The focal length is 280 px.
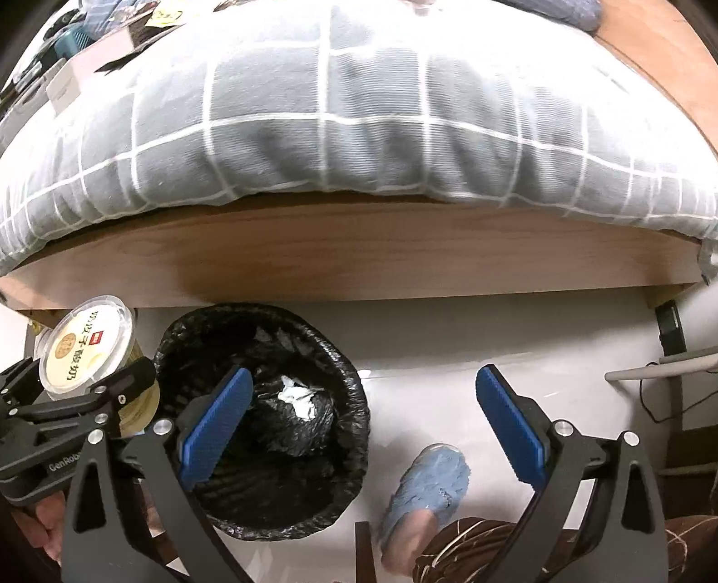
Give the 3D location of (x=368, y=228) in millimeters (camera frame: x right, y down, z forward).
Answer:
(6, -42, 187)

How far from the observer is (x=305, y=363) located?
0.368 meters

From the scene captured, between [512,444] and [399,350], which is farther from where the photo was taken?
[399,350]

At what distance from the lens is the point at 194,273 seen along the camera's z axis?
232mm

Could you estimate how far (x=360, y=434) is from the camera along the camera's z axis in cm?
26.0

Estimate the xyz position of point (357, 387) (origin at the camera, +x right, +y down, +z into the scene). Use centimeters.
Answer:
(-0.2, 9.9, 27.7)

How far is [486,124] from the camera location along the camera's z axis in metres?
0.099

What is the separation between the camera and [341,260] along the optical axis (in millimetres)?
226

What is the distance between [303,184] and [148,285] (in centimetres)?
24.7

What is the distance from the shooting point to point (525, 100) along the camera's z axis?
9.2 cm

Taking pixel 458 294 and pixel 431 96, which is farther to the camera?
pixel 458 294

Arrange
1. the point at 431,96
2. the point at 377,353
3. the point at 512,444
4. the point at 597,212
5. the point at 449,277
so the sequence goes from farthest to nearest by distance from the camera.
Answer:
the point at 377,353 → the point at 449,277 → the point at 597,212 → the point at 431,96 → the point at 512,444

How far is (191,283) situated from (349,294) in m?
0.169

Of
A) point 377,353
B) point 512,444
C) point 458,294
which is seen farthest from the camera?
point 377,353

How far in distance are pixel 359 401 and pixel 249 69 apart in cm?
28.2

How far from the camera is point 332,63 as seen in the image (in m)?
0.086

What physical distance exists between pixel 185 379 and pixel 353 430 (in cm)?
24.4

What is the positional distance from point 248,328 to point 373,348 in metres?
0.280

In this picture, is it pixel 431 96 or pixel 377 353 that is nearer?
pixel 431 96

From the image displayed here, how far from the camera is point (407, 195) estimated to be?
0.160 meters

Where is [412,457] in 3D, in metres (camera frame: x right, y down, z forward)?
(0.102, 0.323, 0.471)

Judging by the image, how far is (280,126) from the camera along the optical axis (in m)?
0.096

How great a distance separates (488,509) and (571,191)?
0.627 metres
